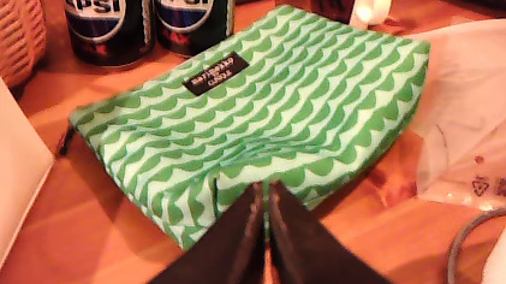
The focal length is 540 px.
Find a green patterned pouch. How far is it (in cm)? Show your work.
Location: (257, 117)
Opposite edges: (125, 194), (425, 42)
Span in the image = √((425 − 125)² + (194 − 42)²) = 336 px
Actual span ≈ 22.5 cm
Distance from the camera = focal length × actual span / span in the image = 540 × 22.5 / 336 = 36.2 cm
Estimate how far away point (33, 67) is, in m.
0.400
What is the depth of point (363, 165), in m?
0.320
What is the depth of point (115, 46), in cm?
41.5
